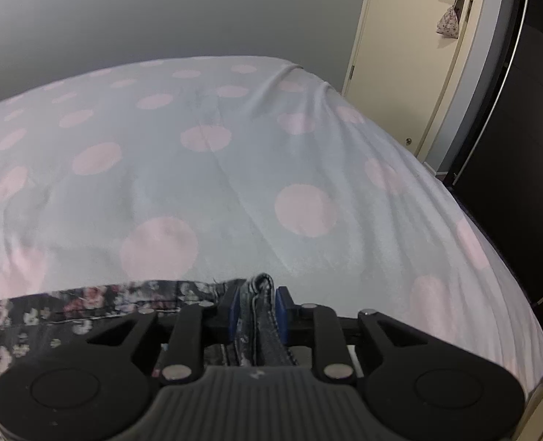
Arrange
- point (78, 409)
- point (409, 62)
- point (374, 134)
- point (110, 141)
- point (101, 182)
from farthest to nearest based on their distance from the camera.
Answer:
point (409, 62) > point (374, 134) > point (110, 141) > point (101, 182) > point (78, 409)

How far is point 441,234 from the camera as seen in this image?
30.4cm

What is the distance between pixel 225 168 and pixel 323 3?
1654mm

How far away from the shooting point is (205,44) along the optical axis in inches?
49.47

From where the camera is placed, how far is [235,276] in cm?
23.1

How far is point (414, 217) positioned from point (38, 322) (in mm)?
421

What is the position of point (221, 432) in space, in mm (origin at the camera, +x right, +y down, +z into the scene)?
(-8, 38, 37)

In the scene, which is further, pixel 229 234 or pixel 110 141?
pixel 110 141

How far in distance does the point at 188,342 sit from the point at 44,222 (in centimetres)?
28.6

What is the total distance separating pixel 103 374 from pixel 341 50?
2023 mm

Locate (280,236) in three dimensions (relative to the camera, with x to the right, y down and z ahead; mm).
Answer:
(9, 15, 268)

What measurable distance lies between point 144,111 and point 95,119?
96mm

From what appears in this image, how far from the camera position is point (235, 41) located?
1313mm

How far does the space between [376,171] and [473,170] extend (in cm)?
112.6

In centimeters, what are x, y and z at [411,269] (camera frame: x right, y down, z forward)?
(14.9, 5.1, 26.0)

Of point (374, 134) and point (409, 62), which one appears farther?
point (409, 62)

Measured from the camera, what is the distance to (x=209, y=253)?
24.3 cm

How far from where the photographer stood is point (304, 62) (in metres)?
1.570

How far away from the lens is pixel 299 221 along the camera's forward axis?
28.5 cm

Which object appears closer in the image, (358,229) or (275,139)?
(358,229)

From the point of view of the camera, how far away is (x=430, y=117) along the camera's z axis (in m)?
1.199

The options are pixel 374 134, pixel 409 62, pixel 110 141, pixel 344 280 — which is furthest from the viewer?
pixel 409 62

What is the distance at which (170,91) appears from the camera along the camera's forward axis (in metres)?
0.490
